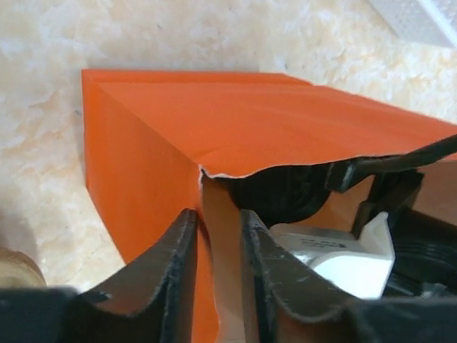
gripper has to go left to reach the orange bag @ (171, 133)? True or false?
True
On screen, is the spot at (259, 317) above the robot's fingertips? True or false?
False
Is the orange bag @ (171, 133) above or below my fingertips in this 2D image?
Above
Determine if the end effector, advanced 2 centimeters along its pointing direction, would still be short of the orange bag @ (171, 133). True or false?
True
